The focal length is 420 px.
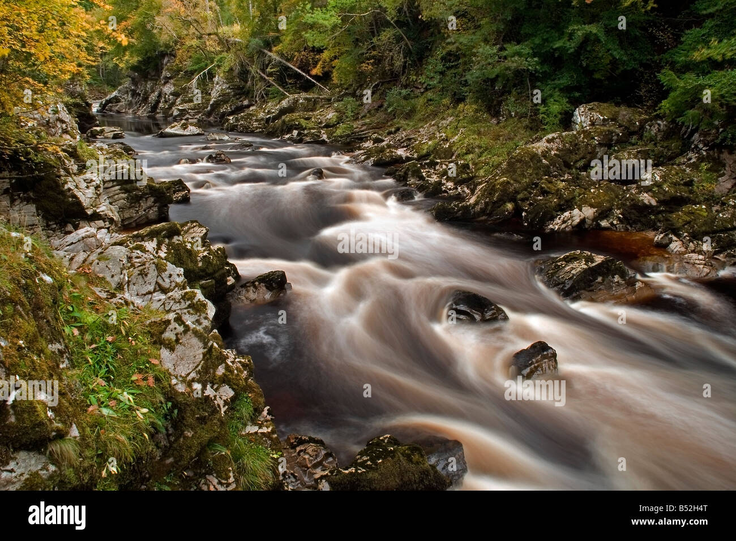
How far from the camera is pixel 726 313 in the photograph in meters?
8.09

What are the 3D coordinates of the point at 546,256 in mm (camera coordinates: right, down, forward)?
(4600, -372, 10703)

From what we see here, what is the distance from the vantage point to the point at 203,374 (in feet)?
13.0

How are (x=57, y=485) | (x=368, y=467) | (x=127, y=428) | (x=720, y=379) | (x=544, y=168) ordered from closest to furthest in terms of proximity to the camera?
(x=57, y=485) → (x=127, y=428) → (x=368, y=467) → (x=720, y=379) → (x=544, y=168)

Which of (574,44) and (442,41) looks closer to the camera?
(574,44)

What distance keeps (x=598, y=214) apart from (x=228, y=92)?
1283 inches

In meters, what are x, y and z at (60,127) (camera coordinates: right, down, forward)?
(-8.50, -3.97, 11.50)

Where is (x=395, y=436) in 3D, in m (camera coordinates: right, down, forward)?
(0.35, 2.10, 5.25)

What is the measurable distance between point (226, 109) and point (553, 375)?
34.1 m

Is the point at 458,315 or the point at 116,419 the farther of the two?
the point at 458,315

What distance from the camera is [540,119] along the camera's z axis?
1531 centimetres

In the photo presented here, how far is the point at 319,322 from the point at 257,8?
31813 mm

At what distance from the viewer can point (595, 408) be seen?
19.7ft

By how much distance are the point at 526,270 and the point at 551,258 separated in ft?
2.31

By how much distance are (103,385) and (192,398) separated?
69 cm

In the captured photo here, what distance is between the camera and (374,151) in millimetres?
19281

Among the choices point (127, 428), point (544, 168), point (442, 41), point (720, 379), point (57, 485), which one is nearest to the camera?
point (57, 485)

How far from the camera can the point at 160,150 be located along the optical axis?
2153cm

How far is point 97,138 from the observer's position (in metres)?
23.0

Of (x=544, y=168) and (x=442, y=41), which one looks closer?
(x=544, y=168)

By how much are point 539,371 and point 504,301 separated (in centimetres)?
258

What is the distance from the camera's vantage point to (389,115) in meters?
23.6

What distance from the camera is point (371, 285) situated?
9703 mm
